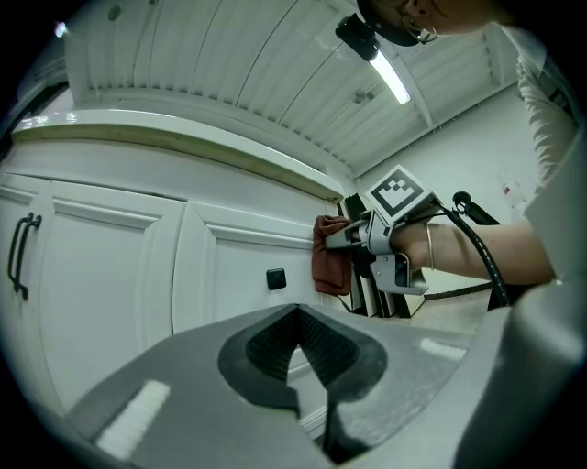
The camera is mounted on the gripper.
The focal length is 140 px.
depth order the cloth at x=328, y=256 vs the surface at x=191, y=343 - farther: cloth at x=328, y=256
depth order the surface at x=270, y=213 vs the surface at x=317, y=168 - farther: surface at x=317, y=168
depth order the surface at x=181, y=193 vs the surface at x=298, y=205 - farther: surface at x=298, y=205
depth order the surface at x=215, y=247 vs the surface at x=394, y=185 - farther: surface at x=215, y=247
